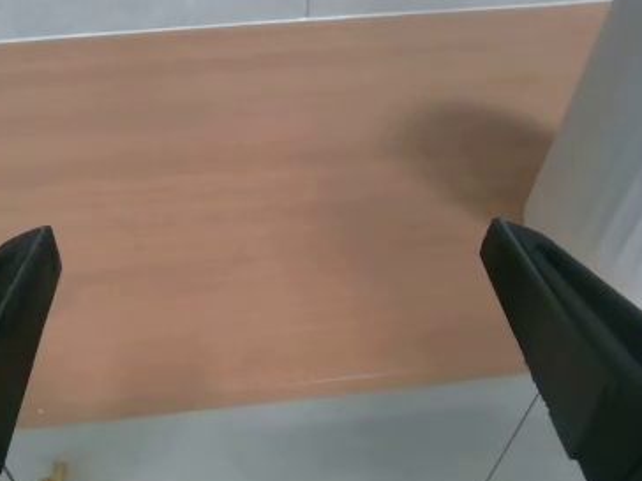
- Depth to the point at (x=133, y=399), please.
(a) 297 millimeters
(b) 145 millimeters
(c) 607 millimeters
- (a) 297 millimeters
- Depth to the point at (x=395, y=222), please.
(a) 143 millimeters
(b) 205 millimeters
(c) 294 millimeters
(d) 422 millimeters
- (d) 422 millimeters
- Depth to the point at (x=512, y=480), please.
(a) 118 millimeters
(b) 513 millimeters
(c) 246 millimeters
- (b) 513 millimeters
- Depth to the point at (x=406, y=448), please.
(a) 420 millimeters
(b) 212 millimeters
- (a) 420 millimeters
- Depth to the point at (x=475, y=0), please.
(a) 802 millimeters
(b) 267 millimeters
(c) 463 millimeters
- (a) 802 millimeters
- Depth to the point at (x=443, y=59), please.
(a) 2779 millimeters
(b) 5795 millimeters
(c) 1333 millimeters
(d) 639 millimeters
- (d) 639 millimeters
